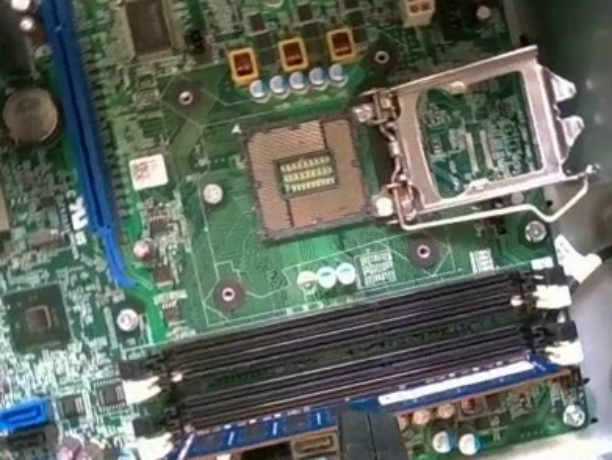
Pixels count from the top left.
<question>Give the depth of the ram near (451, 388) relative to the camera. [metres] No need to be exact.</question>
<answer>roughly 0.20 metres</answer>
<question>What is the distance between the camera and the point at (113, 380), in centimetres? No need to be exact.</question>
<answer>roughly 23 centimetres</answer>
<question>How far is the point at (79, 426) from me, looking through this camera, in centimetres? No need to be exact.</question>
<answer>roughly 23 centimetres</answer>
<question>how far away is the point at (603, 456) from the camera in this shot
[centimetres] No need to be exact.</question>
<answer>roughly 24 centimetres</answer>
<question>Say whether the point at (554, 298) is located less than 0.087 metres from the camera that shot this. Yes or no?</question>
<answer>no</answer>
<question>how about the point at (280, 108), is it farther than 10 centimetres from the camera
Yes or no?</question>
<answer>yes</answer>
